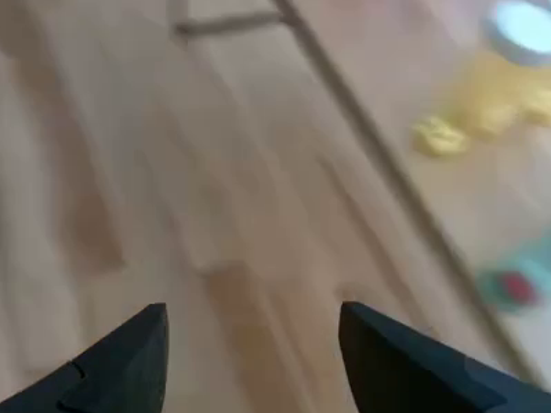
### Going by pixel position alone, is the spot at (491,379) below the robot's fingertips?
Yes.

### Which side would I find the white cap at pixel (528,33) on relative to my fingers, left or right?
It's right for the white cap at pixel (528,33).

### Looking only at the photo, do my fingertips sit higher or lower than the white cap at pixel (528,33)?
The fingertips are lower in the photo.

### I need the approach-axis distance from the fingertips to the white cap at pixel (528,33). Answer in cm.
About 8.9 centimeters along the axis.

